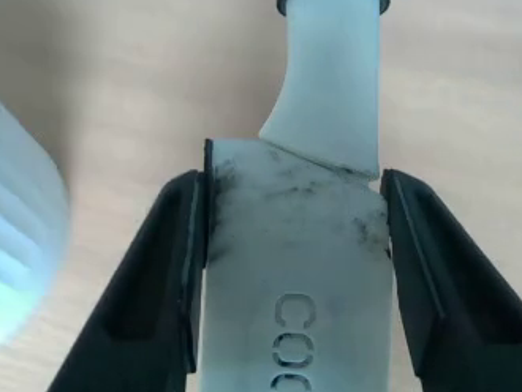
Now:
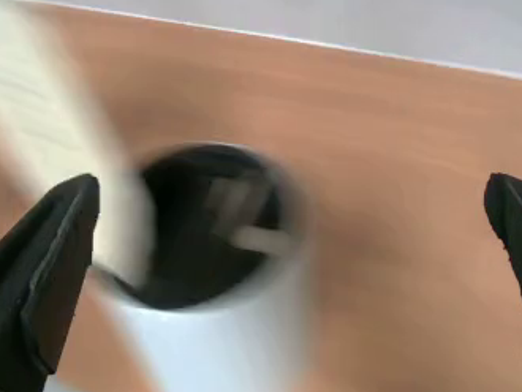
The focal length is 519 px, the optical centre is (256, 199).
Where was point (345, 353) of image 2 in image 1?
[116, 239]
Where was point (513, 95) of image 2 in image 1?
out of view
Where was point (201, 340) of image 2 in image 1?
out of view
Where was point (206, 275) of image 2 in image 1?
out of view
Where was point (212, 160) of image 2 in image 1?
out of view
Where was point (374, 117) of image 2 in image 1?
out of view
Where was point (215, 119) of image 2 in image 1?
out of view
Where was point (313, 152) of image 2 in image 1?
out of view
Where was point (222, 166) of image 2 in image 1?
out of view
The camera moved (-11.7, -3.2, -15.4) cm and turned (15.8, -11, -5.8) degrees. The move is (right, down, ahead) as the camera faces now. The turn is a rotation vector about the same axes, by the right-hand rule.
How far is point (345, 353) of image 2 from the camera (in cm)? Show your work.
Match in image 1: (116, 239)
Lens distortion: small
Corrected for the turn = (116, 239) rotated by (-15.8, 11, 5.8) degrees = (204, 376)
Shift in x = 204 − 345 = -141 px
Pixels from centre = 204 − 256 = -52 px
Depth = (focal length × move right − pixels from centre × move ahead) / shift = (519 × (-11.7) − (-52) × (-15.4)) / (-141) = (-6072.3 − 800.8) / (-141) = -6873.1 / (-141) = 48.7 cm
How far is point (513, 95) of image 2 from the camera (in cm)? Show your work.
Match in image 1: out of view, so can't triangulate
Depth by eye ≈ 68.9 cm
